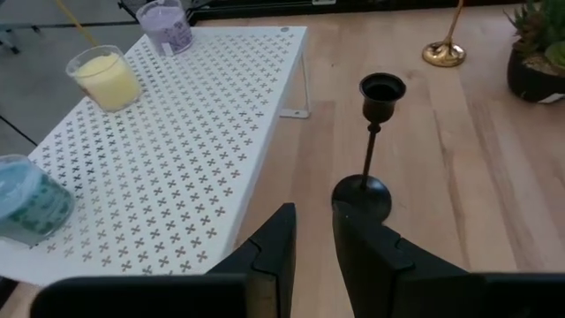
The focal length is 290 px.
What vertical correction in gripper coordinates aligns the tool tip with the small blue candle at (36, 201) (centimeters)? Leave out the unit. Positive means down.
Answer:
3
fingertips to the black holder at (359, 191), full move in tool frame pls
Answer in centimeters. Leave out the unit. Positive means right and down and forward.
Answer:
[8, 9, 21]
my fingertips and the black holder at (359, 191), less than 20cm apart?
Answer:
No.
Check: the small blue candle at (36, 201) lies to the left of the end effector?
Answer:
Yes.
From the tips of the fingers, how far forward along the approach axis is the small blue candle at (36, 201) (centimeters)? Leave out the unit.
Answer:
7
